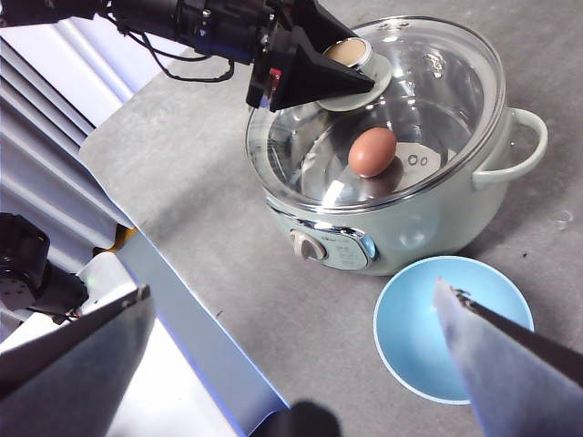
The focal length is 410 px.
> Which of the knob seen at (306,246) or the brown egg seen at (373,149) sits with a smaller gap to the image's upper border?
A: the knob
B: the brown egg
B
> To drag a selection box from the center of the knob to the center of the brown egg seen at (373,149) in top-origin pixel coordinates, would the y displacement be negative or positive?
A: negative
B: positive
A
